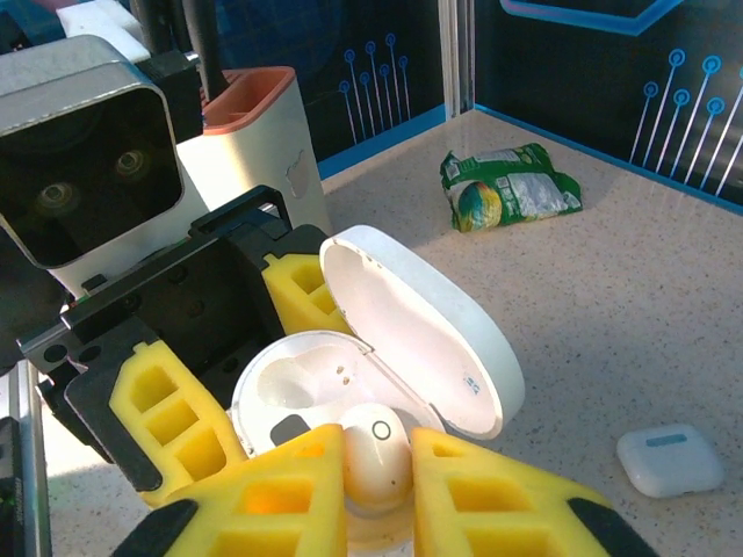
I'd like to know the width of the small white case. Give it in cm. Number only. 5.9
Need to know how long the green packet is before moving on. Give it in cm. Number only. 15.8
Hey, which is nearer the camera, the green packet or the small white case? small white case
